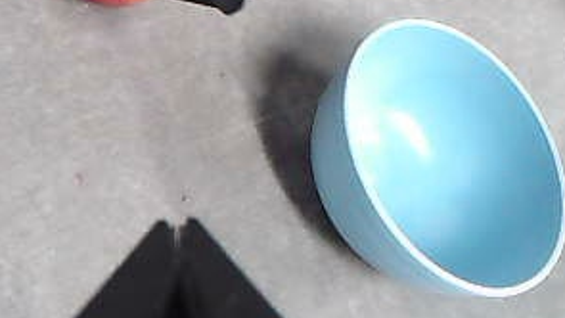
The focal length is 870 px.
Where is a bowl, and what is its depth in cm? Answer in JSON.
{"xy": [439, 177], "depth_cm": 42.3}
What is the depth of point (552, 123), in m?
0.504
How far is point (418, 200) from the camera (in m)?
0.416
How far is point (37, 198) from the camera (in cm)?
32.9
